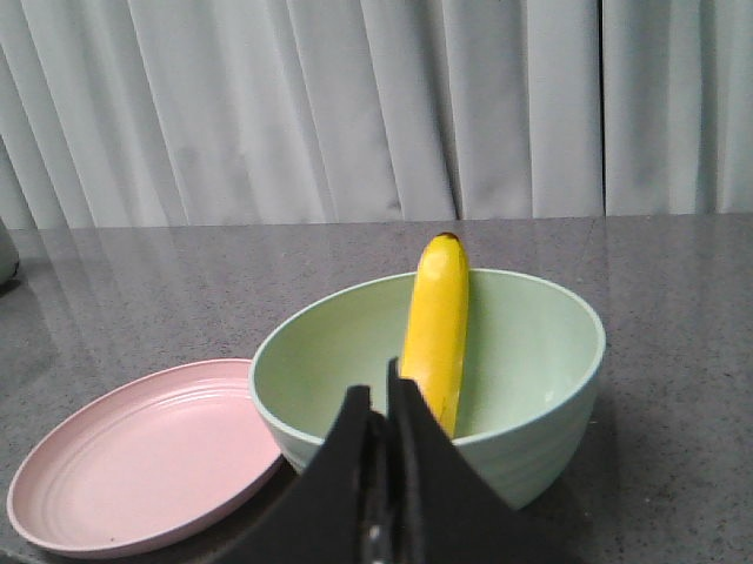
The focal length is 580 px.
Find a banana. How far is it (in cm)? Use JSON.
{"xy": [438, 317], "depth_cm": 38.0}
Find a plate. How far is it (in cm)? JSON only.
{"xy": [162, 455], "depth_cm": 43.1}
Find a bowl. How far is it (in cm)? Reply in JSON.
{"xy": [534, 351], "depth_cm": 38.9}
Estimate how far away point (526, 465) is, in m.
0.267
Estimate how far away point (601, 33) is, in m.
0.682
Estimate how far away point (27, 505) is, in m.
0.378
